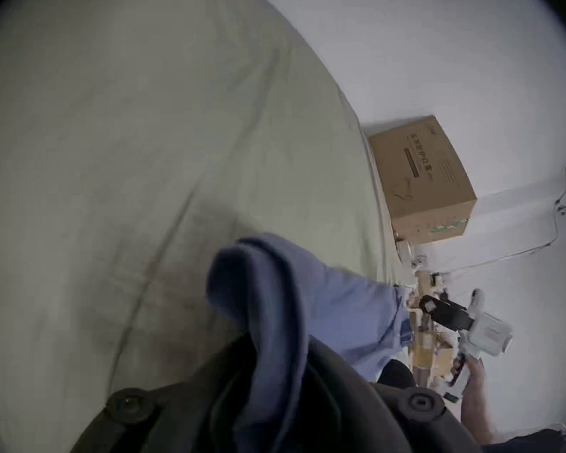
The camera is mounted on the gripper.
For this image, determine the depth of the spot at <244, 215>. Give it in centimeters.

That's 13.5 centimeters.

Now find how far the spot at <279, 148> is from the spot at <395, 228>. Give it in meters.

The distance is about 1.046 meters.

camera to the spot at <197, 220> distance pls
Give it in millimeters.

104 millimeters or so.

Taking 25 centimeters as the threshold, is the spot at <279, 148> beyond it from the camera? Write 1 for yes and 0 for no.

0

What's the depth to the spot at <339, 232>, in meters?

Roughly 0.273 meters.

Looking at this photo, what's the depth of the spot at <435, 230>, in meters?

I'd estimate 1.009 meters.

